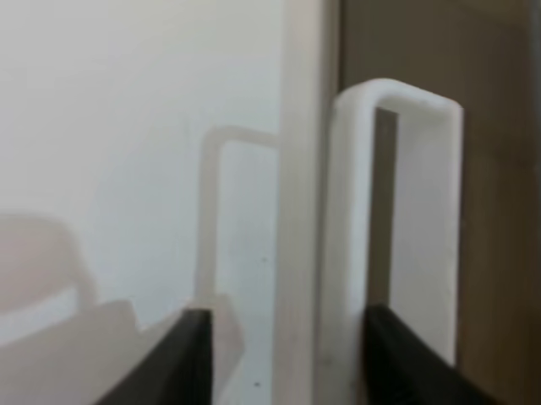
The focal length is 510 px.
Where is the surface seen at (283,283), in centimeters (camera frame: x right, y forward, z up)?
(0.4, 16.5, -2.6)

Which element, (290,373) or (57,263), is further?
(290,373)

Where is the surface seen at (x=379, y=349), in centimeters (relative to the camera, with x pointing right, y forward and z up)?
(2.1, 10.0, -2.8)

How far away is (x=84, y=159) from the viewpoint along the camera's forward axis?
0.139m

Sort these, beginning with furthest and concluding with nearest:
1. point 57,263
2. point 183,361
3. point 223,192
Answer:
1. point 223,192
2. point 57,263
3. point 183,361

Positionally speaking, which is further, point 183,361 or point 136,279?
point 136,279

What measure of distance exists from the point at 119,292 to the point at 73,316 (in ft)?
0.043

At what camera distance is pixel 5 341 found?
0.416 feet

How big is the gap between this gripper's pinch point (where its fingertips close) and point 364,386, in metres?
0.022

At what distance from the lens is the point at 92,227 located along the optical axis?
5.48 inches

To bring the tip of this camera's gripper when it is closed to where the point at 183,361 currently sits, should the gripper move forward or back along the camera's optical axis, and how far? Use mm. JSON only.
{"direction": "back", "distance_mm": 28}

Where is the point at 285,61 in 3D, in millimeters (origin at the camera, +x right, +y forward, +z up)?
(4, 172, 47)

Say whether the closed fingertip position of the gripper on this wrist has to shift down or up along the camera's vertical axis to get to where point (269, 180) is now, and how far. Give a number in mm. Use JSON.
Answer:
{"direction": "up", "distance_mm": 37}

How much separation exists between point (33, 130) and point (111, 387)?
2.79 inches

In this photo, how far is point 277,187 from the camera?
0.166 m

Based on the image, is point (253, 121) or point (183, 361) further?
point (253, 121)

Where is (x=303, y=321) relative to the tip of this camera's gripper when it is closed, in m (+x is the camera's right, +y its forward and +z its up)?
(0.008, 0.047, -0.008)

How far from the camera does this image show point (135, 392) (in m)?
0.083

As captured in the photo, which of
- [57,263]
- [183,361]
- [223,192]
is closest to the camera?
[183,361]

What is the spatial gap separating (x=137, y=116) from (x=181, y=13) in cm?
3.6

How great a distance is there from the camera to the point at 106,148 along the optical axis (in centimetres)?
14.2

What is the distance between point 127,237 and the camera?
144mm

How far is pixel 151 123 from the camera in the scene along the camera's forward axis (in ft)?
0.491

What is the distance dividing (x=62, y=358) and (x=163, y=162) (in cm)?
5.9

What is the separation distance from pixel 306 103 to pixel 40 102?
0.082 meters

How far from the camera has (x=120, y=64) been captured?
0.146 m

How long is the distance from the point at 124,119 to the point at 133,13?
0.031 m
